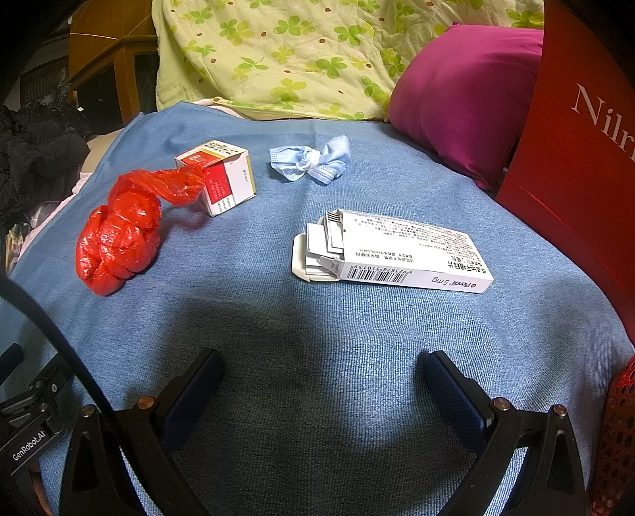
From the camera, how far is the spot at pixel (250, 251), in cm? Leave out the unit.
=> 15.5
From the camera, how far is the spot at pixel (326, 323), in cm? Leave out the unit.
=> 11.9
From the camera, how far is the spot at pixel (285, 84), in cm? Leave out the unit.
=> 53.5
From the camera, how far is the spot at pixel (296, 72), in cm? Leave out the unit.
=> 54.5
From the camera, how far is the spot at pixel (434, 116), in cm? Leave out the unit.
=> 27.2
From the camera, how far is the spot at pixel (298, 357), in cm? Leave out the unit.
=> 10.7
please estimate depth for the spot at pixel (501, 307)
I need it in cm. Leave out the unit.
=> 12.9
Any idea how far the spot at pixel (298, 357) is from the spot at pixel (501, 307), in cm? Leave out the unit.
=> 13.2
